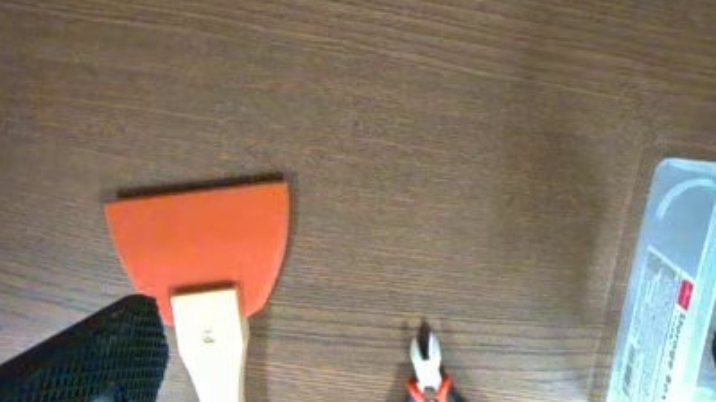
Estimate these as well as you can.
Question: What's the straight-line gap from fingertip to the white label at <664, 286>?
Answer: 22.2cm.

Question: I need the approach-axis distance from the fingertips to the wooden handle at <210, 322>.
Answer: 15.9cm.

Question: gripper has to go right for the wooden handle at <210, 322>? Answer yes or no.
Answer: No.

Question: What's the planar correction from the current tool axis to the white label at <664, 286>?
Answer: Right: 10.7cm; down: 12.6cm.

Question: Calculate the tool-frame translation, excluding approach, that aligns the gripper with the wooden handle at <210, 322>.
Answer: Left: 12.5cm; down: 16.2cm.

